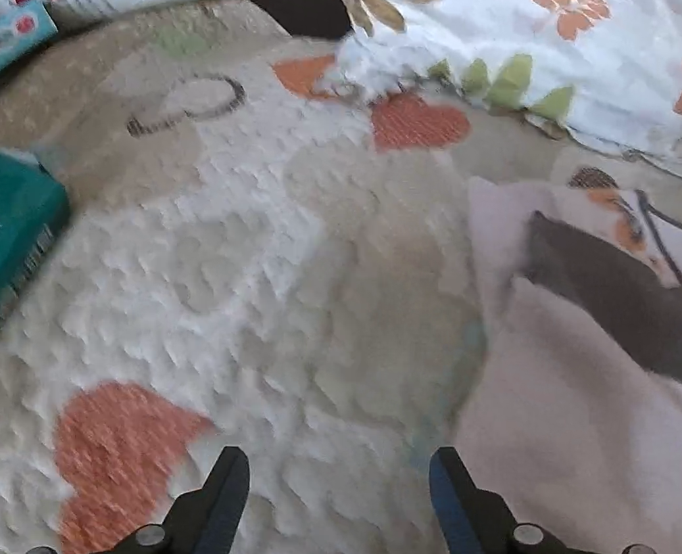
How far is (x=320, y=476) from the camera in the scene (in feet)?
0.48

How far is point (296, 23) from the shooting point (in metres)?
0.46

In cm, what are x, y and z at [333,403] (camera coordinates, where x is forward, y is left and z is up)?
(16.7, 0.3, -5.4)

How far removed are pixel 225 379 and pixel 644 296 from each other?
21.6 cm

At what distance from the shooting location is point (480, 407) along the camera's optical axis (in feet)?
0.48

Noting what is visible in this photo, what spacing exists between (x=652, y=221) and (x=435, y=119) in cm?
19.5

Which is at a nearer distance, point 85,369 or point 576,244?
point 85,369

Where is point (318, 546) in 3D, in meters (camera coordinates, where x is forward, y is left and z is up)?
(0.126, 0.008, -0.099)

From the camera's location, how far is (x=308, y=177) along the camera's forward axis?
25.8 cm

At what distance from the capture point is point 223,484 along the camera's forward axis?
88mm

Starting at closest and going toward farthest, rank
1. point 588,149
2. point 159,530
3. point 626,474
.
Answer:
point 159,530 → point 626,474 → point 588,149

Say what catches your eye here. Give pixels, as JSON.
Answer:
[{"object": "white floral pillow", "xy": [530, 2]}]

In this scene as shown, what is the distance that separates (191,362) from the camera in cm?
17.4

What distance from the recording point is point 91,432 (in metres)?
0.15

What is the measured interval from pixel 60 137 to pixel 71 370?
0.26 metres

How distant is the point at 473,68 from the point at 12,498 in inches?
17.23

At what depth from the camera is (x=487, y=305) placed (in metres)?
0.20

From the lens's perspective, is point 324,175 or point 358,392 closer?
point 358,392
